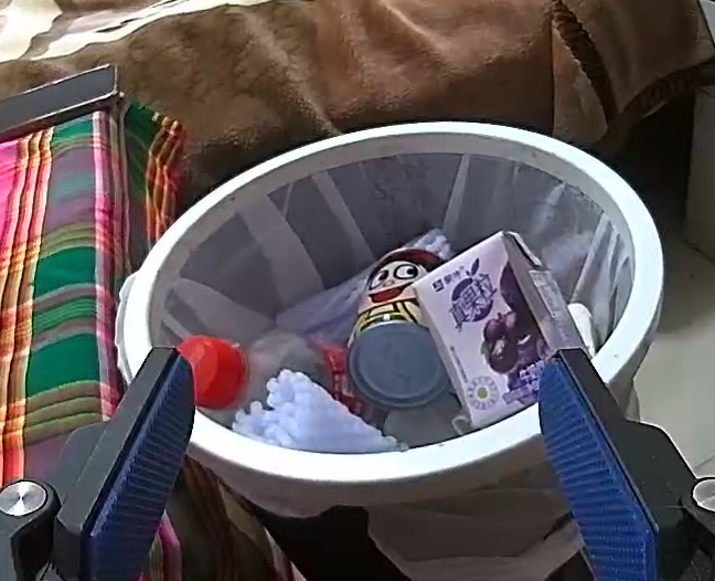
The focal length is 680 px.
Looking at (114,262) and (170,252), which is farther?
(114,262)

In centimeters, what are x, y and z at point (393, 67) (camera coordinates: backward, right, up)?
(-74.6, 4.1, 25.2)

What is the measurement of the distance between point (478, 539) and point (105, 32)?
88.7 centimetres

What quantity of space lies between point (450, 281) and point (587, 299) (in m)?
0.092

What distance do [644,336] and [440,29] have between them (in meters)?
0.627

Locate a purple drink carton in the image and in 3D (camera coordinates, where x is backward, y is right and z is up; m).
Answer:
(488, 335), at (-0.276, 0.053, -0.019)

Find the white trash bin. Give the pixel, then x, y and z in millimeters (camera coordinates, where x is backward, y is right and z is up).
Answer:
(642, 257), at (-261, 116, 11)

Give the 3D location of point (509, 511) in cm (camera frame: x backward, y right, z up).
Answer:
(-24.2, 5.6, -8.4)

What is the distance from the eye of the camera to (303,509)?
22.3cm

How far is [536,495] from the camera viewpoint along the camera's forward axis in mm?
243

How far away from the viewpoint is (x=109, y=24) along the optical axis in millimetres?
949

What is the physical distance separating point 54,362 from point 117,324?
0.035m

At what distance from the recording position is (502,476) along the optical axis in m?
0.210

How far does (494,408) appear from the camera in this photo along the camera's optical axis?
0.273 meters

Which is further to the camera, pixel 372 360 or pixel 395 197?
pixel 395 197

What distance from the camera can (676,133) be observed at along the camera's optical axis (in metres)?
0.931

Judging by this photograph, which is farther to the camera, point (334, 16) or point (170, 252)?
point (334, 16)

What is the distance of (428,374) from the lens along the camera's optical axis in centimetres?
30.6

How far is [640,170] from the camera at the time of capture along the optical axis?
0.964 meters
